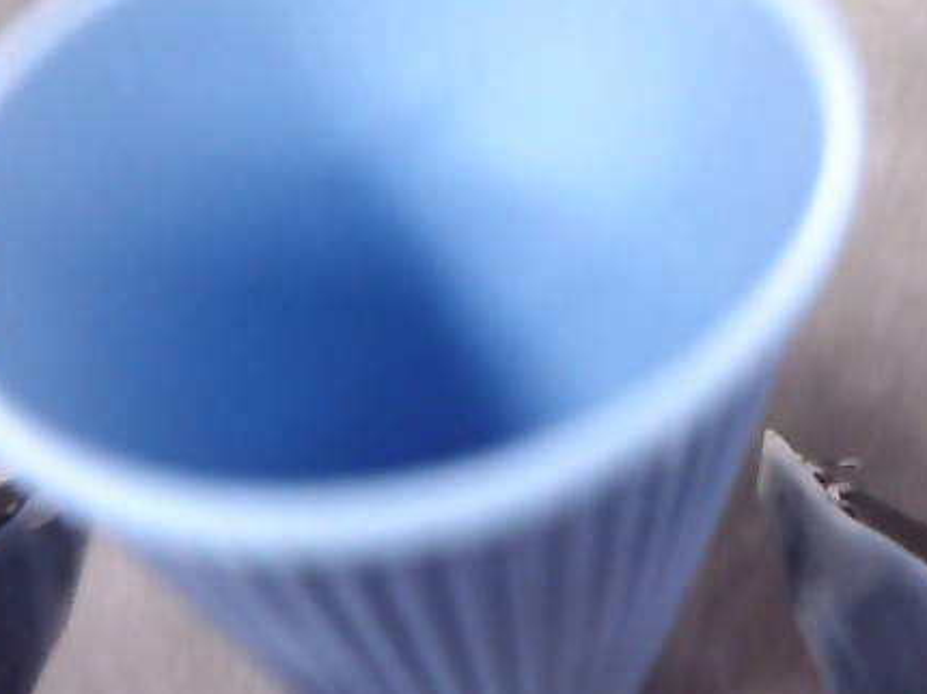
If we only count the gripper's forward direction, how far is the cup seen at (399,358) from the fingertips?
2.5 cm
